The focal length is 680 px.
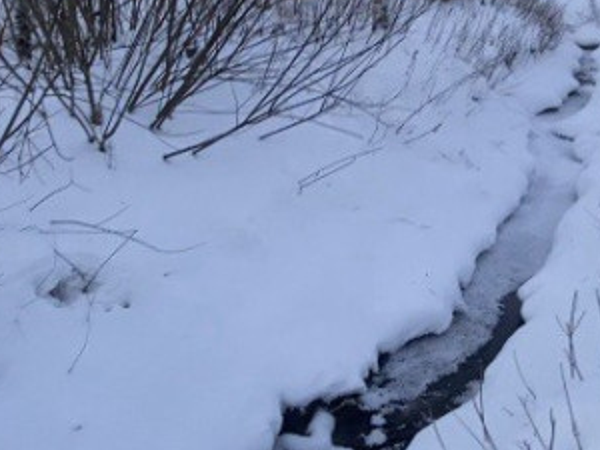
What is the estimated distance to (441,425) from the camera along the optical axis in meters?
2.85

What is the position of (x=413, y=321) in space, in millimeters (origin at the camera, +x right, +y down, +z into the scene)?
(643, 533, 3738)

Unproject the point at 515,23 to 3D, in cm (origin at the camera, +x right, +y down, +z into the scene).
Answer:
(360, -335, 1082)

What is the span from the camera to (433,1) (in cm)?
1059

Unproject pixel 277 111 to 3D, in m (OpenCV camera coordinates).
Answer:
(-0.13, -0.77, 4.59)

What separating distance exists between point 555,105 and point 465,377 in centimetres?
602

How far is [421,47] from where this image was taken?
808 cm

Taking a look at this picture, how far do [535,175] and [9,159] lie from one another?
4395 millimetres

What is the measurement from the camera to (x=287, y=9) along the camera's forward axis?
5861 millimetres

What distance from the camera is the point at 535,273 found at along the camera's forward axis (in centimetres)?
437

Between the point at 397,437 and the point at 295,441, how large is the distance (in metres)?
0.45

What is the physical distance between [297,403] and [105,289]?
1040mm

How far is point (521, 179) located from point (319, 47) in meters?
2.17

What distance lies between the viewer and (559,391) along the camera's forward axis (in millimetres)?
2699

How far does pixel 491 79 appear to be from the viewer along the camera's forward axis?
26.9 ft

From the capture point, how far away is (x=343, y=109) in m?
5.77

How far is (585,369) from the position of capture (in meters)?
2.79
